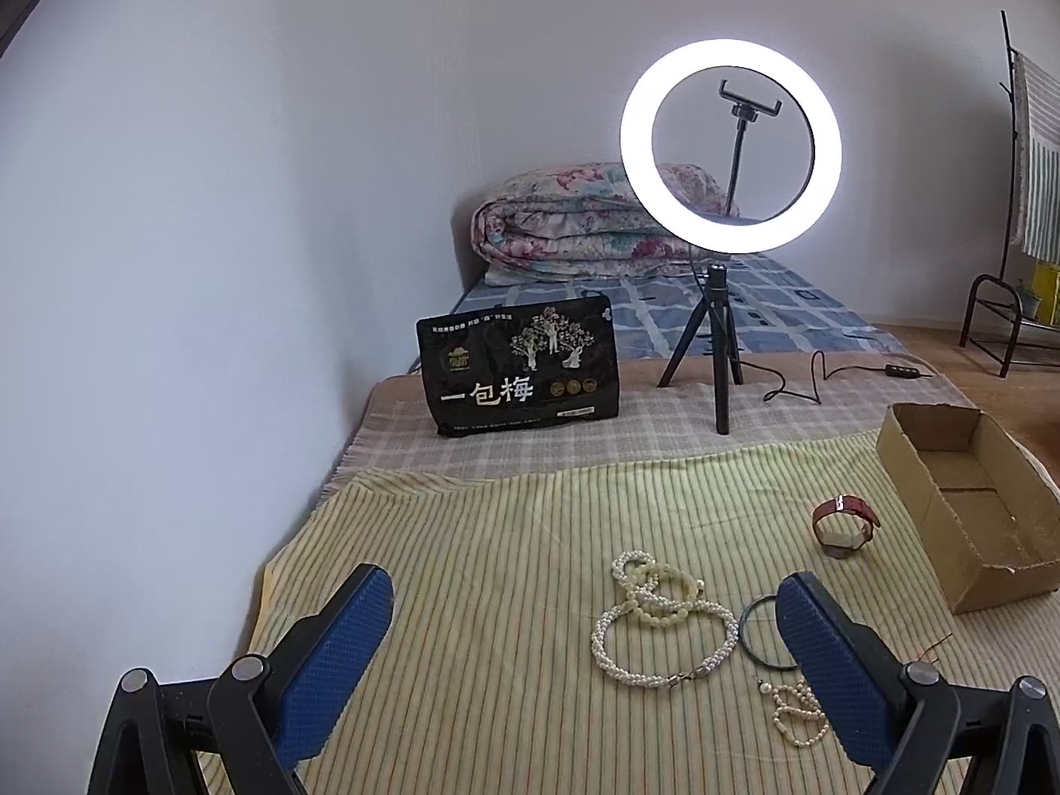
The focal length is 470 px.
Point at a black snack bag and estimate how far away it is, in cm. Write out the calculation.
Pixel: (520, 366)
Edge pixels: (422, 379), (616, 354)
Size in the image = √((616 - 422)² + (379 - 354)²) = 196 px
Actual size ≈ 23.6 cm
Depth = focal length · actual size / size in the image = 470 · 23.6 / 196 = 56.6 cm
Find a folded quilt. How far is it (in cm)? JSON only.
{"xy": [569, 224], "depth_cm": 114.9}
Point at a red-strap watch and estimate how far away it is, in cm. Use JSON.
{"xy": [844, 526], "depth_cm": 39.4}
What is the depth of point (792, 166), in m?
1.44
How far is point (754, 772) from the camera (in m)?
0.22
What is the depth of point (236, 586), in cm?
31.7
